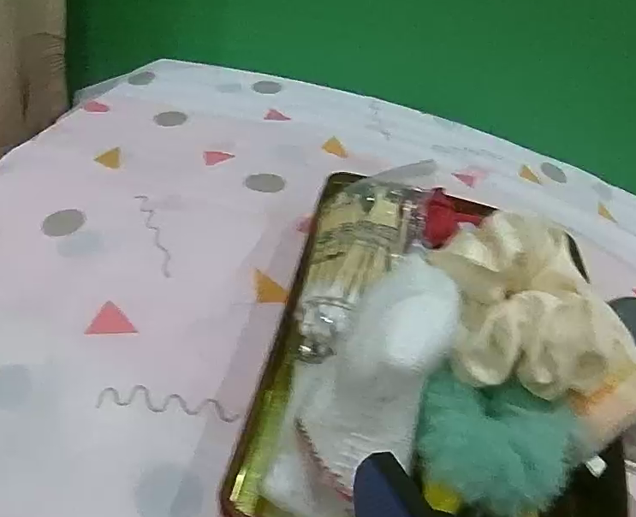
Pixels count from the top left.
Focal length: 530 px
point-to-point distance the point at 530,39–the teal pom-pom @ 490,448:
0.44 m
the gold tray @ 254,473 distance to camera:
0.19 m
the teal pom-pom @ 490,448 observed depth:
0.19 m
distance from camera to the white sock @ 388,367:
0.15 m
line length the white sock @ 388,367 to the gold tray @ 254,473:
0.07 m
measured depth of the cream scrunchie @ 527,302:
0.20 m
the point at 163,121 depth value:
0.47 m
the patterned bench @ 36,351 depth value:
0.25 m
